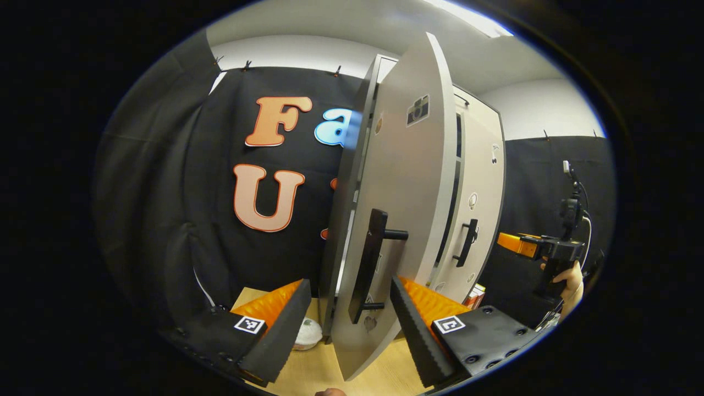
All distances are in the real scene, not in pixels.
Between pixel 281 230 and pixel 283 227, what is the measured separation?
0.057 ft

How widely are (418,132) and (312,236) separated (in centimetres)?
67.0

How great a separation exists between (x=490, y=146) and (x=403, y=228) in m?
0.531

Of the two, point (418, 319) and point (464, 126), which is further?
point (464, 126)

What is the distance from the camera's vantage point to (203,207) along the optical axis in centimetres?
57.6

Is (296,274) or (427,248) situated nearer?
(427,248)

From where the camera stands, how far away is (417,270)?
12.3 cm

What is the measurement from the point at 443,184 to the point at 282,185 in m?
0.660

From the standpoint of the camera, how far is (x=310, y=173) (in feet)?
2.305

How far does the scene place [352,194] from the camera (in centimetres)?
36.8

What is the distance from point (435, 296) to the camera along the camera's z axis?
3.80 inches

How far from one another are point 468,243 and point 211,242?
3.179 ft

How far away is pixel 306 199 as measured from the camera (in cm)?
70.9

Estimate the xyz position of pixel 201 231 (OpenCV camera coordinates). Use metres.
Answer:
(-0.670, 0.156, 0.564)

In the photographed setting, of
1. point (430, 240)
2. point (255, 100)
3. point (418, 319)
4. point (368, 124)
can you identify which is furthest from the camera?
point (255, 100)

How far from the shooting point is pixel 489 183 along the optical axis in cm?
42.0

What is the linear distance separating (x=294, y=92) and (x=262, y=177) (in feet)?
1.632

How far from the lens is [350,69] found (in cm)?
73.9

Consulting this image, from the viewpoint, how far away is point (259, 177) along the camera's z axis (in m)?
0.648

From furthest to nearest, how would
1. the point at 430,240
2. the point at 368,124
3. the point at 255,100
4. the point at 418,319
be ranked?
the point at 255,100 → the point at 368,124 → the point at 430,240 → the point at 418,319

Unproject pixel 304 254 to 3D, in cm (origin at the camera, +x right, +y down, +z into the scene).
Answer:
(-20.9, 27.0, 73.3)

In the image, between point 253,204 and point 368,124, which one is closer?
point 368,124

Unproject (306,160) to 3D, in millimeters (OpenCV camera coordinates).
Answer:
(-185, -189, 695)
